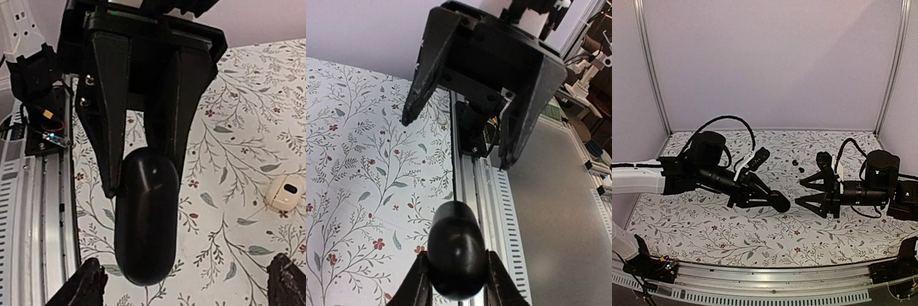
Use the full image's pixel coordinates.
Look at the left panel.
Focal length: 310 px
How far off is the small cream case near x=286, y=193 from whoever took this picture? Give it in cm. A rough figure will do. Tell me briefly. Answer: Looks like 38 centimeters.
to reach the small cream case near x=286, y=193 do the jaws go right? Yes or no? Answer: Yes.
